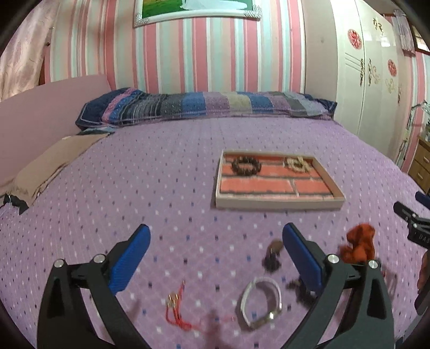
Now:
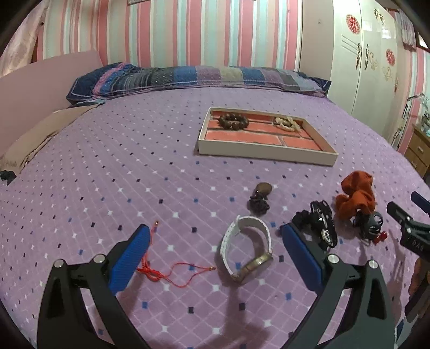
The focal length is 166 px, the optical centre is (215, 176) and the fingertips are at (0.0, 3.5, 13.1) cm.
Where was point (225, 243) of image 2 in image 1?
[244, 300]
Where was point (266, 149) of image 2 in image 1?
[279, 203]
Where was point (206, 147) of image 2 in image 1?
[223, 202]
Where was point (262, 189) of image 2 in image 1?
[275, 247]
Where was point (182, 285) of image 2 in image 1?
[209, 332]
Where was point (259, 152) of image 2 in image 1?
[272, 206]
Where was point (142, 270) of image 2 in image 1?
[176, 322]
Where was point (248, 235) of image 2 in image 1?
[262, 290]
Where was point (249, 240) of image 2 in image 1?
[263, 294]
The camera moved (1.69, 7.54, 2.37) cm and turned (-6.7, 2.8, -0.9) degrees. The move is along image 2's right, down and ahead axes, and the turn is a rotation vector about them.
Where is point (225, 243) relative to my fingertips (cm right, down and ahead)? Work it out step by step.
Same point in image 1: (244, 300)
Lens distortion: too large to triangulate
Depth by eye ≈ 17.4 cm
Right of the camera ≈ 1.1 cm
Down from the camera ≈ 7.4 cm
Offset = (right, down, depth) - fingertips = (1.1, 7.4, 17.4) - (0.0, 3.5, 13.1) = (1.1, 3.9, 4.3) cm
Between the fingers? no
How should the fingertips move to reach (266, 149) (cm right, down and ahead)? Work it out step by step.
Same point in image 1: (279, 203)
Lens distortion: too large to triangulate
Depth by eye ≈ 32.8 cm
Right of the camera ≈ 10.6 cm
Down from the camera ≈ -5.6 cm
Offset = (right, down, depth) - fingertips = (10.6, -5.6, 32.8) - (0.0, 3.5, 13.1) = (10.6, -9.1, 19.7) cm
Between the fingers? no
